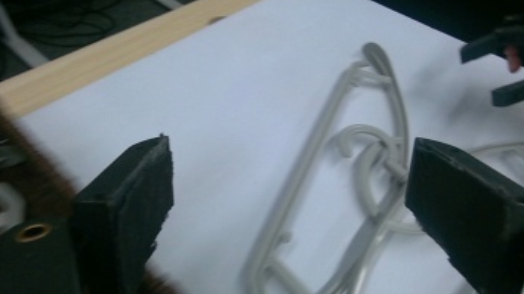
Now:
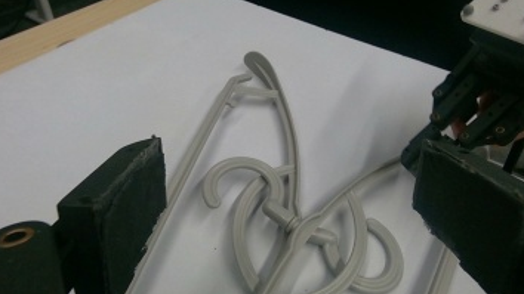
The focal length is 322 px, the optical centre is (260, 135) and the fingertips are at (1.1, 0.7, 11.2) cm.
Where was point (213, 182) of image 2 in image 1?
[345, 139]
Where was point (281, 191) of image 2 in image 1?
[396, 153]
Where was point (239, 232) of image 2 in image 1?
[363, 177]
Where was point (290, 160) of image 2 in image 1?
[401, 133]
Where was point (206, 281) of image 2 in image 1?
[340, 205]
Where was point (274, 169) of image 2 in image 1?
[390, 137]
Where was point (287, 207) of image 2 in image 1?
[400, 166]
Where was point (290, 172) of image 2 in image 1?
[401, 142]
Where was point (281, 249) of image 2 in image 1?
[396, 193]
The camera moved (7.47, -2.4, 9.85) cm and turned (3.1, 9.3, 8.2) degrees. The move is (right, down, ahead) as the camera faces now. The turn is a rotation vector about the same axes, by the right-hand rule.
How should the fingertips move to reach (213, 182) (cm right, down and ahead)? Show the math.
Match in image 1: (345, 139)
Lens distortion: small
Without the rotation = (345, 139) rotated by (-3.1, -9.3, -8.2) degrees = (292, 148)
Parallax in x = 292 - 213 = 79 px
Pixels from centre = 292 - 260 = 32 px
Depth = (focal length · move right - pixels from centre · move ahead) / parallax = (322 · 7.47 - 32 · 9.85) / 79 = (2405.34 - 315.2) / 79 = 2090.14 / 79 = 26.5 cm
Right of the camera = (x - centre x) · depth / focal length = (213 - 260) · 26.5 / 322 = -3.9 cm
Down from the camera = (y - centre y) · depth / focal length = (182 - 135) · 26.5 / 322 = 3.9 cm
From the fingertips = (right, down, depth) - fingertips = (-3.9, 3.9, 26.5) - (1.1, 0.7, 11.2) = (-5.0, 3.2, 15.3) cm
Between the fingers? no
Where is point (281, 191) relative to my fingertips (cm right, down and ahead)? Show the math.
Match in image 1: (396, 153)
Lens distortion: small
Without the rotation = (396, 153) rotated by (-3.1, -9.3, -8.2) degrees = (341, 154)
Parallax in x = 341 - 281 = 60 px
Pixels from centre = 341 - 260 = 81 px
Depth = (focal length · move right - pixels from centre · move ahead) / parallax = (322 · 7.47 - 81 · 9.85) / 60 = (2405.34 - 797.85) / 60 = 1607.49 / 60 = 26.8 cm
Right of the camera = (x - centre x) · depth / focal length = (281 - 260) · 26.8 / 322 = 1.7 cm
Down from the camera = (y - centre y) · depth / focal length = (191 - 135) · 26.8 / 322 = 4.7 cm
From the fingertips = (right, down, depth) - fingertips = (1.7, 4.7, 26.8) - (1.1, 0.7, 11.2) = (0.6, 4.0, 15.6) cm
Between the fingers? no
